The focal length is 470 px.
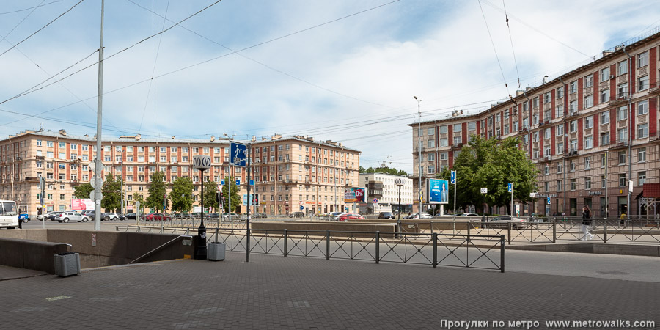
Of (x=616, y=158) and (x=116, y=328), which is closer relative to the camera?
(x=116, y=328)

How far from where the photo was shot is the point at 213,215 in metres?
71.2

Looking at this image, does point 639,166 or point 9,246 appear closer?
point 9,246

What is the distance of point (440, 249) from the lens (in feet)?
47.9

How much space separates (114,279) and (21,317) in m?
3.56

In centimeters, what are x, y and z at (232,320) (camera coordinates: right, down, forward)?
(-140, 224, 674)

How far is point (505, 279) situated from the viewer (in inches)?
436

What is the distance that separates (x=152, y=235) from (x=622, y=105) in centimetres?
5106

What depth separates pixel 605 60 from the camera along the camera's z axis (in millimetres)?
51844

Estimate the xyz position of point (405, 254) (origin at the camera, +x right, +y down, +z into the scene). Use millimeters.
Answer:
(2405, 2847, 14789)

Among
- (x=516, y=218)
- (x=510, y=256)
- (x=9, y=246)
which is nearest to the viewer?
(x=9, y=246)

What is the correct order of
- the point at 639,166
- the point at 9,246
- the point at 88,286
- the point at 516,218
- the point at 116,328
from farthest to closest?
the point at 639,166, the point at 516,218, the point at 9,246, the point at 88,286, the point at 116,328

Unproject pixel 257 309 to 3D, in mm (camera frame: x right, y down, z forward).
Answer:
(-1146, 2298, 7406)

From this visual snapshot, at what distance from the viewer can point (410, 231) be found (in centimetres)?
2622

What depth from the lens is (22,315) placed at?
23.1 feet

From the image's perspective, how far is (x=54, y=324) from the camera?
649 centimetres

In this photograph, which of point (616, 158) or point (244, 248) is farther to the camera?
point (616, 158)

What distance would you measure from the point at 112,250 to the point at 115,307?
12422 mm

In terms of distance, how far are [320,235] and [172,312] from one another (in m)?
12.1

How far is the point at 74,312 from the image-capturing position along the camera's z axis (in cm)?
725

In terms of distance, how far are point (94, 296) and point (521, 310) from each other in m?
7.43

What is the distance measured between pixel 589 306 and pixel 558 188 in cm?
5935

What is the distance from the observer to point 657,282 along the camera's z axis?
411 inches
